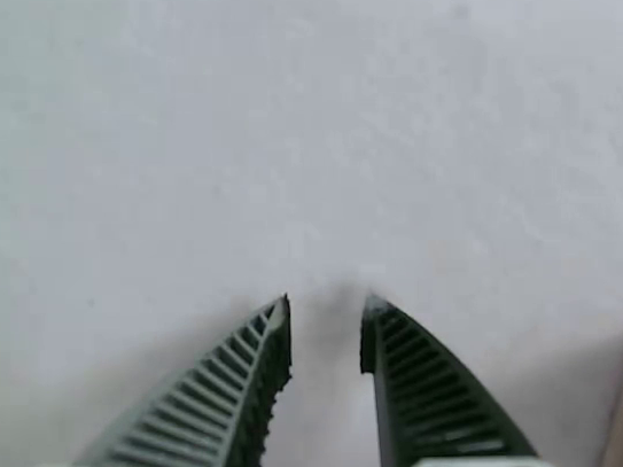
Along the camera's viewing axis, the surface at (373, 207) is 13 cm out.
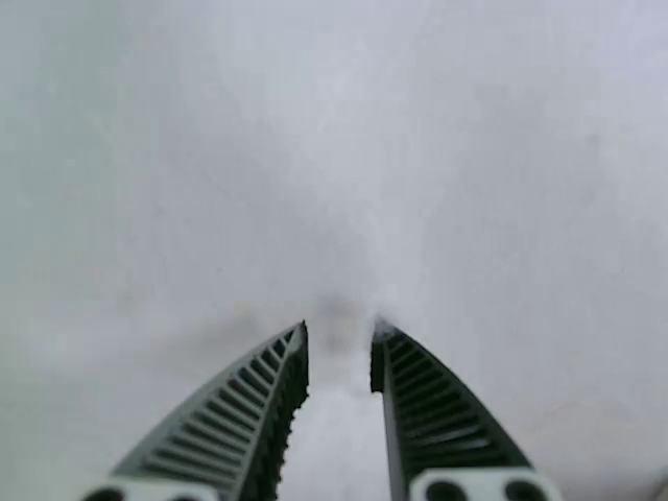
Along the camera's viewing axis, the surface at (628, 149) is 13 cm out.
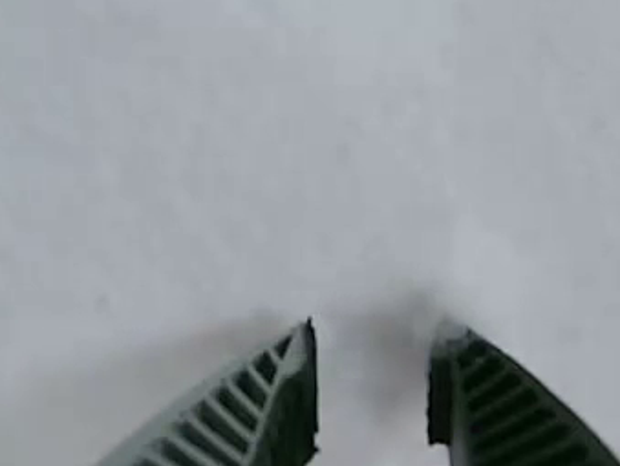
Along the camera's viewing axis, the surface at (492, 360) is 12 cm out.
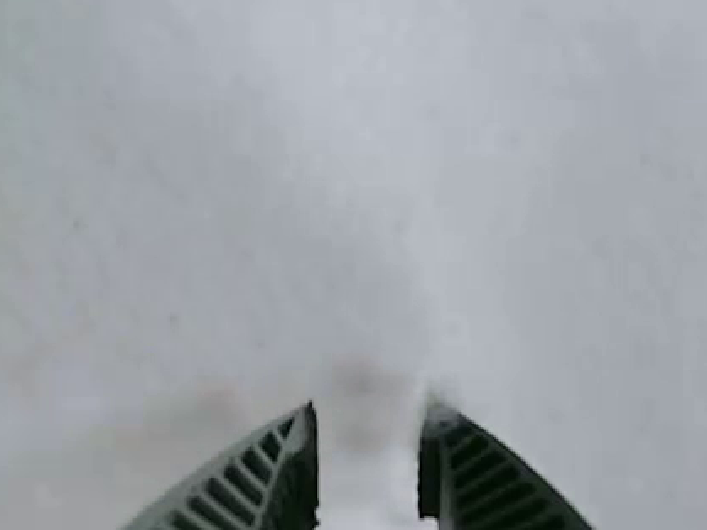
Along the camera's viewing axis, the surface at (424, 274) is 14 cm out.
